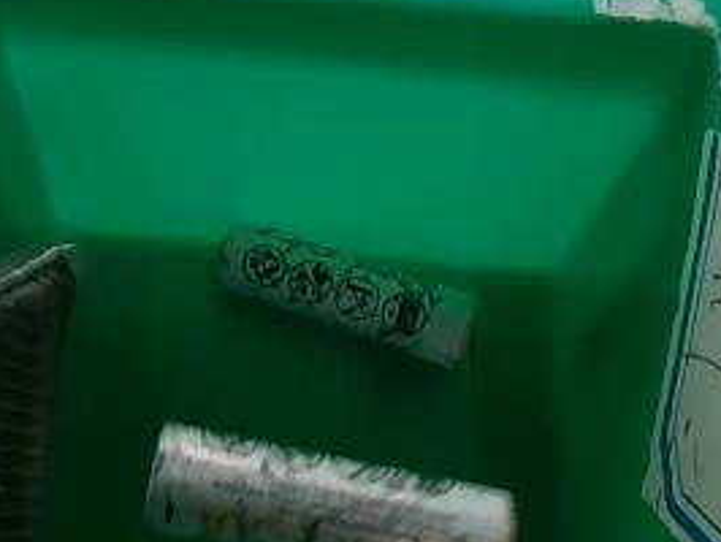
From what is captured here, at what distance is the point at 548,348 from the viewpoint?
207 millimetres

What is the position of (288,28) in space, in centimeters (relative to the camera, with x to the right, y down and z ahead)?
(-1.0, -3.5, 15.2)

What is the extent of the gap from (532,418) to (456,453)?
0.02 metres

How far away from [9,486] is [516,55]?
10.3 cm

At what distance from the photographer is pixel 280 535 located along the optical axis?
6.48 inches

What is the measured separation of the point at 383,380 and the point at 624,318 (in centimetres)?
4.7

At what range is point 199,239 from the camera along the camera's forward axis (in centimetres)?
20.2

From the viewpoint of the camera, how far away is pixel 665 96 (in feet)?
0.53

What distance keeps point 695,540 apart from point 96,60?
0.11m

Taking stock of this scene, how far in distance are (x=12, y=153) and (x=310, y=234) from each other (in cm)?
5.8

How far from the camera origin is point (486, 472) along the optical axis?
0.20 metres

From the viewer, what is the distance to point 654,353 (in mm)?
160

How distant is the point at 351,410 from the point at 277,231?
0.04 m

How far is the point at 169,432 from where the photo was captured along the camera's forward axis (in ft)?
0.57

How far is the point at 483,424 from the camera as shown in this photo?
0.20 meters

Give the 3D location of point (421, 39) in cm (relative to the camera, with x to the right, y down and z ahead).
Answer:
(0.9, -3.3, 15.4)

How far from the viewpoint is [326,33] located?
15.3 centimetres

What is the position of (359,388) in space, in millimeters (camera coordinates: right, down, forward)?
(0, 21, 198)
